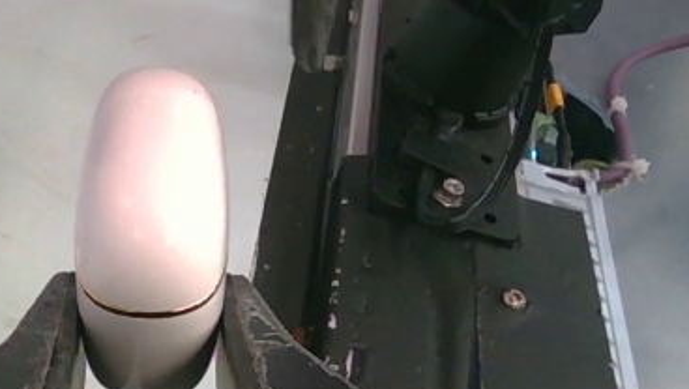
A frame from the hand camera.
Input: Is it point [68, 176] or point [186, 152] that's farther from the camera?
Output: point [68, 176]
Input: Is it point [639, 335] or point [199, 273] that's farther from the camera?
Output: point [639, 335]
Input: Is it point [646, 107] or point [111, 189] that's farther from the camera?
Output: point [646, 107]
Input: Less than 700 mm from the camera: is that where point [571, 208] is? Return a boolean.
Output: true
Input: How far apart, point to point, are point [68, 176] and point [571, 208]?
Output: approximately 239 mm
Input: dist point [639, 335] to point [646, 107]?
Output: approximately 180 mm
